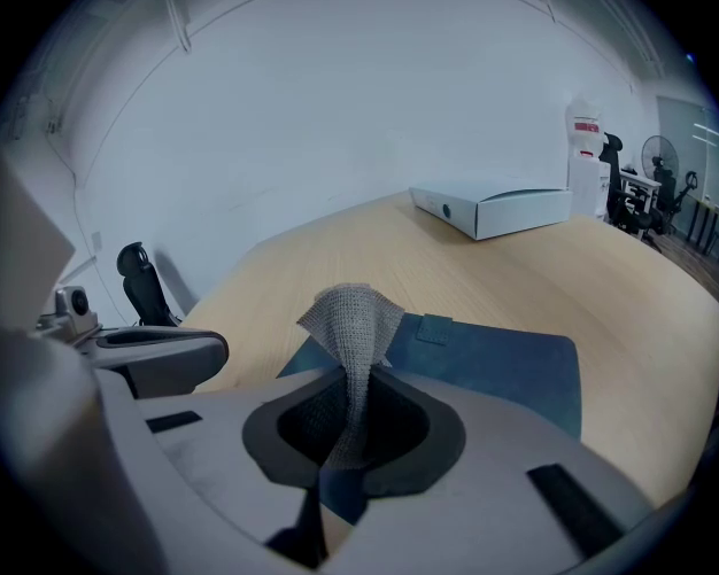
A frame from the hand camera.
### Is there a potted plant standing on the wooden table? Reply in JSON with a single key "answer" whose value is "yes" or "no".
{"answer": "no"}

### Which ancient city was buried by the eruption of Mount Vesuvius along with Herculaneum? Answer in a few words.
Pompeii

### Relative to the camera, is the flat white box near (495, 210) nearer than the cloth near (352, 327)?
No

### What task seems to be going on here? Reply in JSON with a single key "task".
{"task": "using a gripper to handle a piece of grey woven cloth above a table"}

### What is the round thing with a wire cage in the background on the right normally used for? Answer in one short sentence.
It is a fan, used to blow air and keep people cool.

### how far is the point at (417, 152) from the flat white box near (495, 210) in real life
Reply in plain English.
The vector from the flat white box near (495, 210) to the point at (417, 152) has a length of 73.7 centimeters.

### Guess how far the point at (369, 184) is from the lens. Reply in plain English.
The photo places the point at (369, 184) at a depth of 77.0 centimeters.

